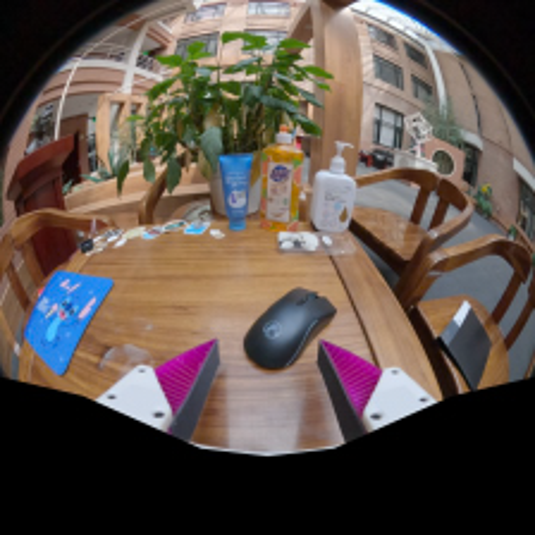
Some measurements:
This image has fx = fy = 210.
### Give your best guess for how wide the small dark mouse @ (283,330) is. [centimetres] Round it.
5 centimetres

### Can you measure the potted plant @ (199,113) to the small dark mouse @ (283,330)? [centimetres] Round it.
83 centimetres

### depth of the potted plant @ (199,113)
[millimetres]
613 millimetres

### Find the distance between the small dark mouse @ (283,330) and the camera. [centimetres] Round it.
20 centimetres

